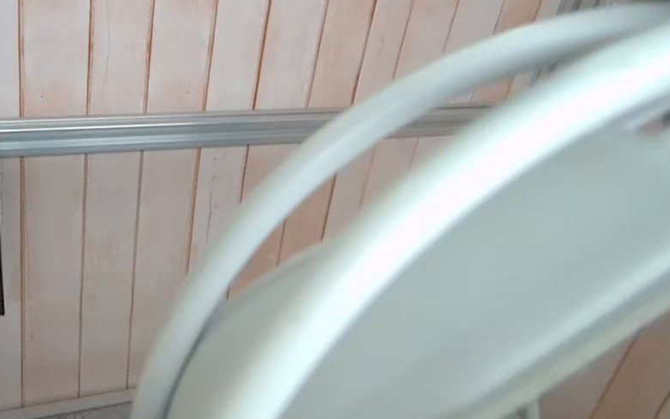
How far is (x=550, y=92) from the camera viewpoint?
6.7 centimetres

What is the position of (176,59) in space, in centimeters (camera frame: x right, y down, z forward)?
(-17.9, -15.8, 63.0)

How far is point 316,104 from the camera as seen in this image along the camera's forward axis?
0.765 metres

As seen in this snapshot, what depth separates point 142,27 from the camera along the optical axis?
0.591 m

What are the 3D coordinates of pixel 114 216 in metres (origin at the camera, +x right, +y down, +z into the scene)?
(-0.271, 0.012, 0.680)

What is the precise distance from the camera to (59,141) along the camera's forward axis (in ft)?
1.812

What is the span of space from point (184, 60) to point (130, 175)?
0.146 meters

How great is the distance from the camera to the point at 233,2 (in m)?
0.637

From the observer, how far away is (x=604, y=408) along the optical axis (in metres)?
0.947

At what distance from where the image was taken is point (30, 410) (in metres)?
0.712

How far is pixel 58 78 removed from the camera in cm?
56.3

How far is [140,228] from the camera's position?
709mm

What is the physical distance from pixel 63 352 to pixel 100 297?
0.091 m

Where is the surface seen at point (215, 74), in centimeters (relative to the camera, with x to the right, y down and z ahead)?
(-14.1, -14.7, 66.7)

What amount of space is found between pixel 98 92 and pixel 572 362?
0.614 metres
